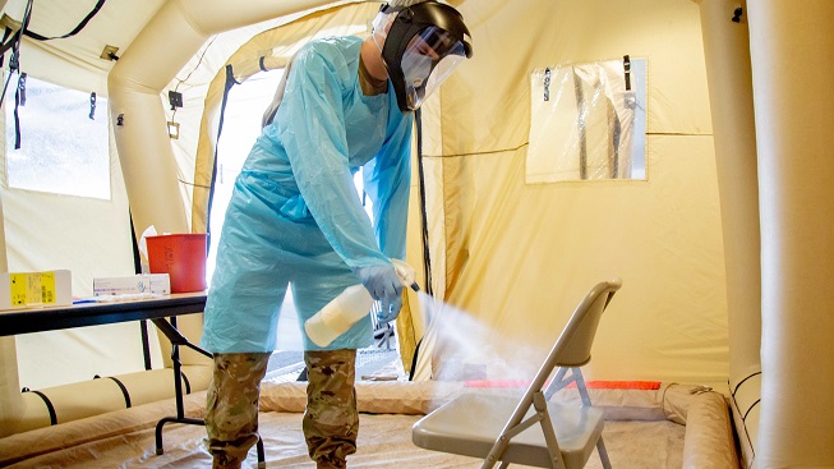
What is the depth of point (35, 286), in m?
1.801
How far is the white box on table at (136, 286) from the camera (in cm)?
218.8
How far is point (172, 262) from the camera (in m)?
2.424
